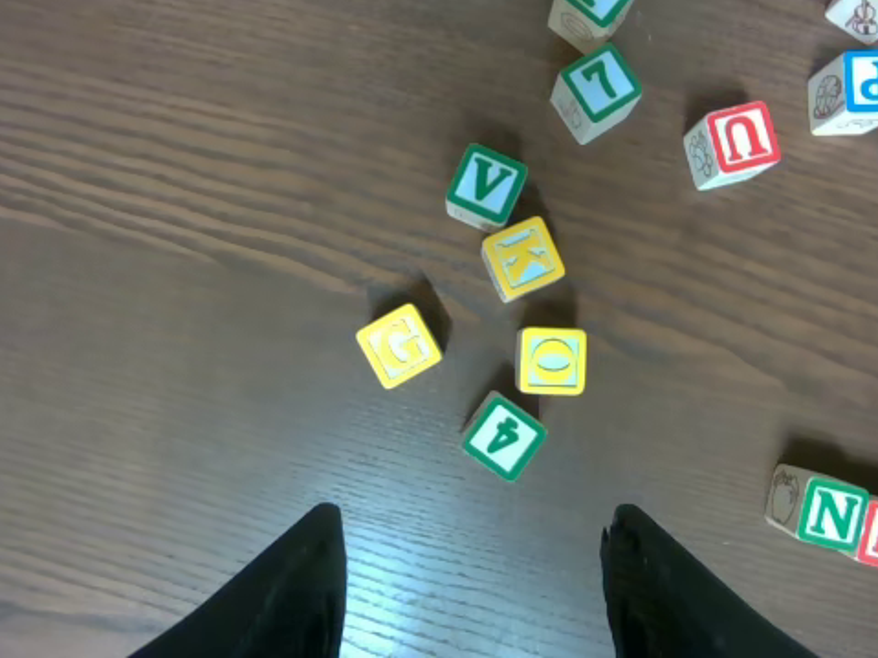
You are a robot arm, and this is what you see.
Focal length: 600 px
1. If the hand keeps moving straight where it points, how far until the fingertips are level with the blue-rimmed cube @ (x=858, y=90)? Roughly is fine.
Around 23 centimeters
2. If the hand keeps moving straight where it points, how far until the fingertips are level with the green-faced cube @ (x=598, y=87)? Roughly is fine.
Around 23 centimeters
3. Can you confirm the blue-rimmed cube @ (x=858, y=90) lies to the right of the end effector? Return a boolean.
True
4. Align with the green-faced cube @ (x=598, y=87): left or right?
Right
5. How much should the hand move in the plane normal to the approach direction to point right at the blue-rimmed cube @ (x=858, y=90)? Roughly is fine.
18 centimeters to the right, then 5 centimeters up
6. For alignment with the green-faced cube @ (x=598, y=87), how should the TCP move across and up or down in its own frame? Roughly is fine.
6 centimeters to the right, then 5 centimeters up
